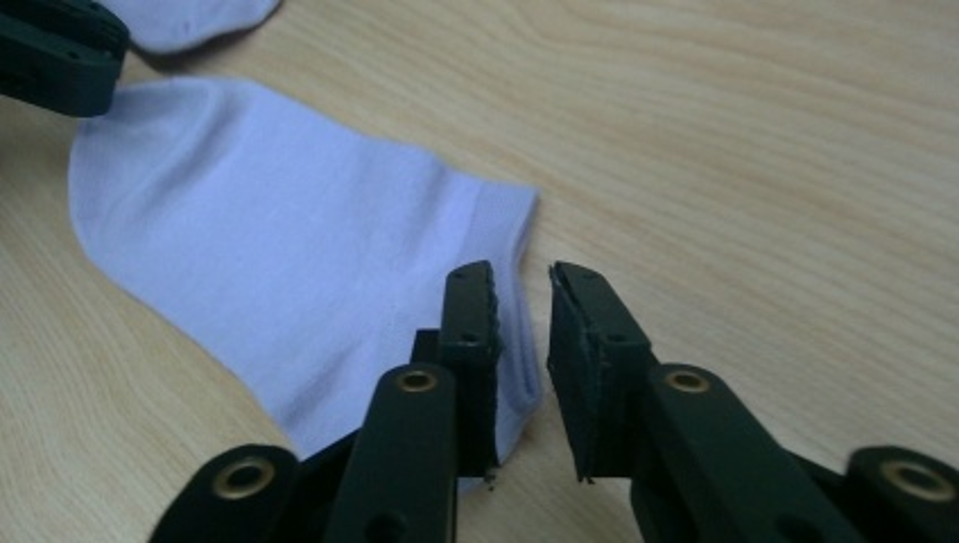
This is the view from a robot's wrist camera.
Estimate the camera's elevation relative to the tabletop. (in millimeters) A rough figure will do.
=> Approximately 123 millimeters.
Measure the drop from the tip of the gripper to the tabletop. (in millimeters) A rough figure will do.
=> Approximately 18 millimeters.
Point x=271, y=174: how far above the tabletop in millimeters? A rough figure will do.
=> Approximately 0 millimeters.
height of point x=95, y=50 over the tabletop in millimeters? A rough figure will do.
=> Approximately 27 millimeters.
